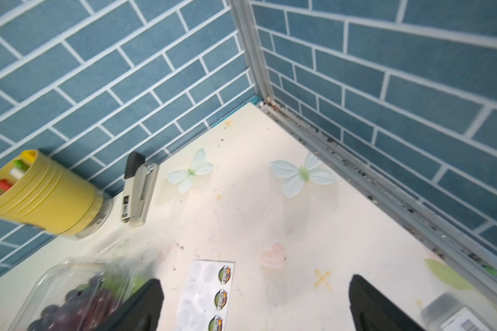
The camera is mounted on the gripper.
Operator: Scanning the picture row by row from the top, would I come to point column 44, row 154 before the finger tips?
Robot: Yes.
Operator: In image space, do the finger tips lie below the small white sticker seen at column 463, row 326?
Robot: No.
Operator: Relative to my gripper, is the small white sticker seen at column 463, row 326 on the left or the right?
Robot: From what I can see, right.
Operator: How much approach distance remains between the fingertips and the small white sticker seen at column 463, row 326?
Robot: The small white sticker seen at column 463, row 326: 0.043 metres.
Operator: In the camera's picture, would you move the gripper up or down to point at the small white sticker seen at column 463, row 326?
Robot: Camera frame says down.
